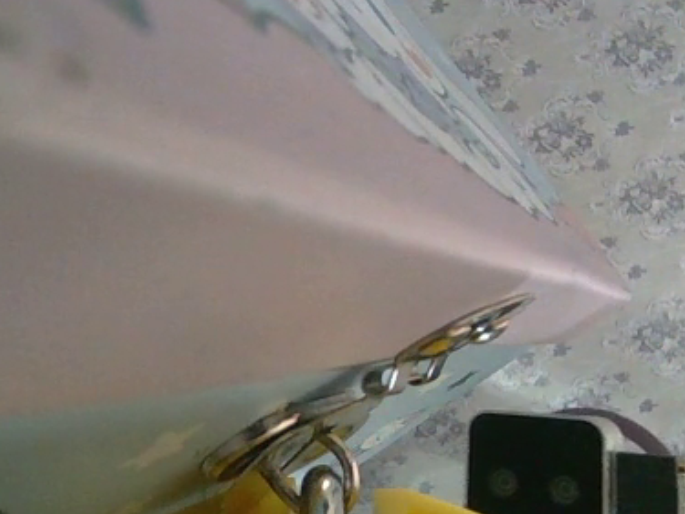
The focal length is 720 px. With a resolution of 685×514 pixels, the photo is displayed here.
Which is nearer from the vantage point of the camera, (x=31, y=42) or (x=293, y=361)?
(x=31, y=42)

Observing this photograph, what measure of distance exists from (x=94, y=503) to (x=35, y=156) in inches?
1.72

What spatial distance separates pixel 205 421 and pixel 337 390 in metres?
0.020

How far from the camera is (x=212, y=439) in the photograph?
0.073 m

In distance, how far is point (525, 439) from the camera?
18.6 cm

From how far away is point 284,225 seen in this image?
0.171 ft

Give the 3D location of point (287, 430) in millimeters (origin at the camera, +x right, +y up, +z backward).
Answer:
(-6, -19, -78)

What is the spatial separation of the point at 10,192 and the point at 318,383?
4.7 centimetres

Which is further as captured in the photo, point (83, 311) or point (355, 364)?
point (355, 364)

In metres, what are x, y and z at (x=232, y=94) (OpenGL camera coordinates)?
(-0.008, 0.012, -0.051)

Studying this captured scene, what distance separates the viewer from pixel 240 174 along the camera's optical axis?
4.8 centimetres

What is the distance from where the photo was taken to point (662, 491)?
17.8 cm

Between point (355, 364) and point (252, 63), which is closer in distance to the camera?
point (252, 63)

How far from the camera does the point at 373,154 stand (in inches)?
2.55

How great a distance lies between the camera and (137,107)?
4.3cm

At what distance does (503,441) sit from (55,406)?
0.155 metres

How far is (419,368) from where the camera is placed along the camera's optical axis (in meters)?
0.093

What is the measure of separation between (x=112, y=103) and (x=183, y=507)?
5.8 cm

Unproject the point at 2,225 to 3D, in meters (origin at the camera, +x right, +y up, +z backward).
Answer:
(-0.019, 0.002, -0.039)

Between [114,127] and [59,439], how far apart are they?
0.028 m

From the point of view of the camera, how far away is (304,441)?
0.081 metres
